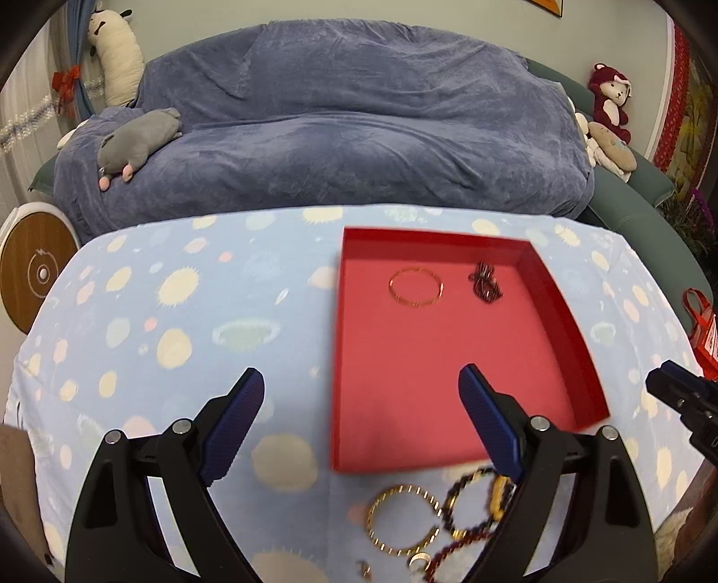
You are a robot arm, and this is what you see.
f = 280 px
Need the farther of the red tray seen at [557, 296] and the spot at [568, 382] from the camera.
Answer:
The red tray seen at [557, 296]
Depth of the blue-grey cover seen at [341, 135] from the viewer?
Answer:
77.1 cm
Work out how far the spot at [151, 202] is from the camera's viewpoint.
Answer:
68.7 cm
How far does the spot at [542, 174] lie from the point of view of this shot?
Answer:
80.8 cm
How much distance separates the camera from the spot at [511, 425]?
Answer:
7.0 cm
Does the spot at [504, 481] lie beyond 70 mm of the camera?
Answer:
Yes
